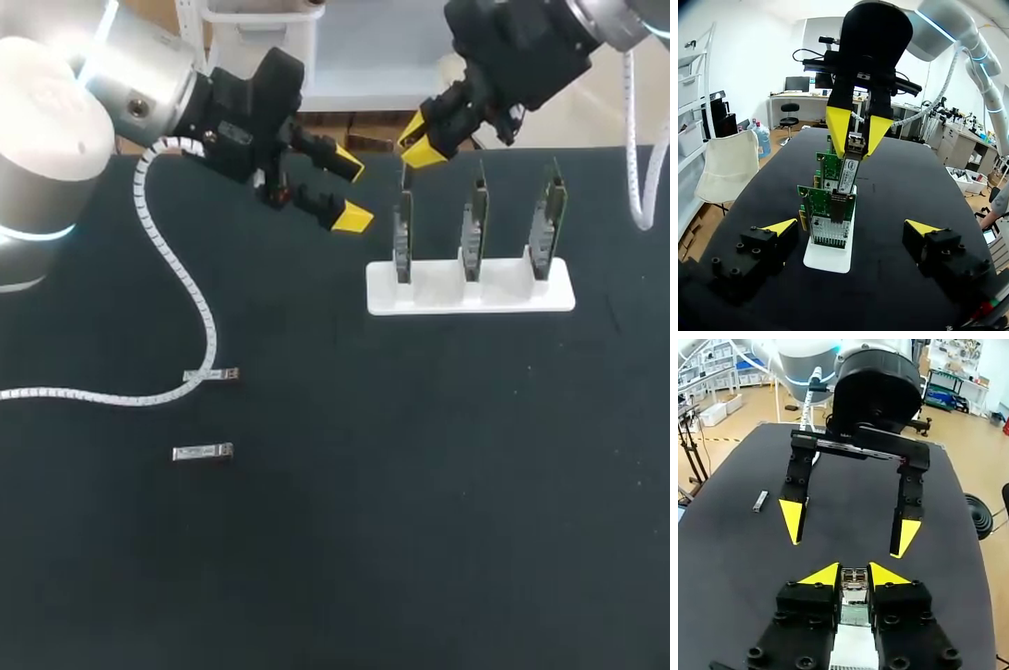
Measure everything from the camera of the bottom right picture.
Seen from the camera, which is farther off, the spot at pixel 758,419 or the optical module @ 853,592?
spot at pixel 758,419
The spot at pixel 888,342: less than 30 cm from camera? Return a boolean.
True
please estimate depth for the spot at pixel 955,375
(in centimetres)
277.0
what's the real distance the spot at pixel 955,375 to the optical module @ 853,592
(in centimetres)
432.4
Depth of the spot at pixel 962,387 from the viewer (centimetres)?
295.6
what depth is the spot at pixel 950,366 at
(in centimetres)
270.8
